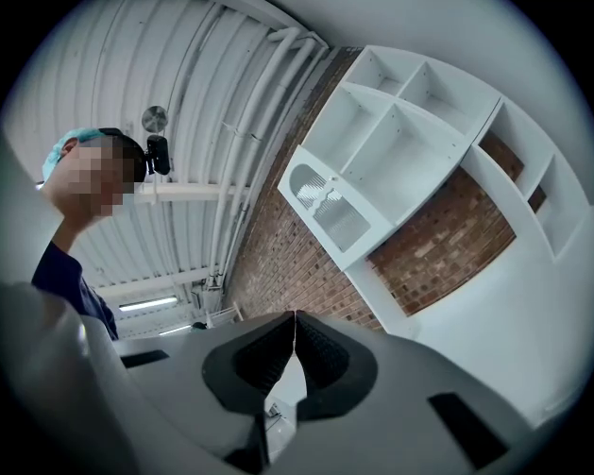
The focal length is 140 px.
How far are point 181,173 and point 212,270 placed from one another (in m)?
1.600

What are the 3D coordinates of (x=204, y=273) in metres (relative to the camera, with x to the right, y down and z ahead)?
(-1.822, 0.709, 2.494)

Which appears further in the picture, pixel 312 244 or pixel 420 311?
pixel 312 244

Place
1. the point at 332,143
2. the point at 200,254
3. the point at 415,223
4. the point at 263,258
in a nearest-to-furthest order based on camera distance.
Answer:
the point at 415,223
the point at 332,143
the point at 263,258
the point at 200,254

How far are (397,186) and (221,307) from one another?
4.592 meters

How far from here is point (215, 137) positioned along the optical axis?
115.0 cm

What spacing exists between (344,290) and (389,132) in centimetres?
98.7

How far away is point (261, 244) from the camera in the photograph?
1696 mm

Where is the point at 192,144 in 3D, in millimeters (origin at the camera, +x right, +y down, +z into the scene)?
(-1039, -915, 1079)

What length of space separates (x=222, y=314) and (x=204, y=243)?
1403 mm

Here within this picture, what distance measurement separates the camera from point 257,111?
94.8 centimetres

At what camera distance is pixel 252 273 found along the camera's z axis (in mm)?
1947

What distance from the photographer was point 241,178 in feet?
4.312

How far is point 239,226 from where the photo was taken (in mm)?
1791

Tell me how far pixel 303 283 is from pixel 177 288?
2.856m

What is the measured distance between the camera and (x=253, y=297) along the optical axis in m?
2.027

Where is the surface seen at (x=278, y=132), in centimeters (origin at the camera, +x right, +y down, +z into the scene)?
(-17.9, -99.1, 116.6)

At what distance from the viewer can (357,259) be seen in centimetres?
57.0

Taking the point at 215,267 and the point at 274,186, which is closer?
the point at 274,186

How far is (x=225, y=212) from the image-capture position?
5.308ft

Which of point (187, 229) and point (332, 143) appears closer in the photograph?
point (332, 143)

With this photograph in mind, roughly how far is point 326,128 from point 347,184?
0.413m

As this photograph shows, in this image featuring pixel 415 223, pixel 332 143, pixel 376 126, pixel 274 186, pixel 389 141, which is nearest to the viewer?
pixel 376 126
